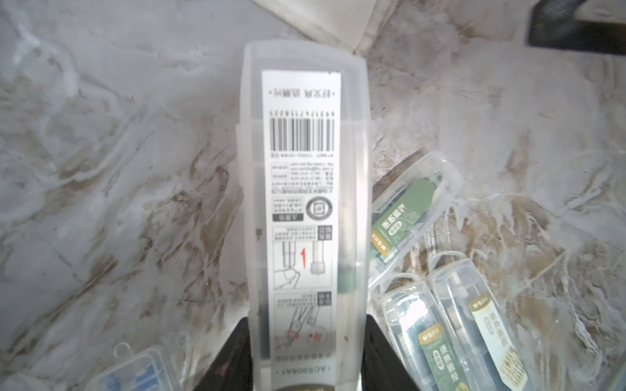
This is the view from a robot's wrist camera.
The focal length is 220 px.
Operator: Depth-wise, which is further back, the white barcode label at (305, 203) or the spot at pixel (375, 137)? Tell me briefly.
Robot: My answer is the spot at pixel (375, 137).
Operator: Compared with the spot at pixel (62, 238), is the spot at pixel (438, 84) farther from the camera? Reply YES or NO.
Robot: YES
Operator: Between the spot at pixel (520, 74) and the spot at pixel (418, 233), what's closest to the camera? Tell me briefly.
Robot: Looks like the spot at pixel (418, 233).
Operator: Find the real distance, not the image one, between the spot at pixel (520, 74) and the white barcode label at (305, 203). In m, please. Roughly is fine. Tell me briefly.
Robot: I'd say 0.32 m.
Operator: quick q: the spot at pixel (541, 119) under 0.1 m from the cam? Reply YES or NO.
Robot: NO
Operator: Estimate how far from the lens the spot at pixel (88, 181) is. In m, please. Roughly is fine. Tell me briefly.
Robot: Around 0.16 m.
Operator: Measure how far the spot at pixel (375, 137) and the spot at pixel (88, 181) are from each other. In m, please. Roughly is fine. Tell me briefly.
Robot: I get 0.23 m.
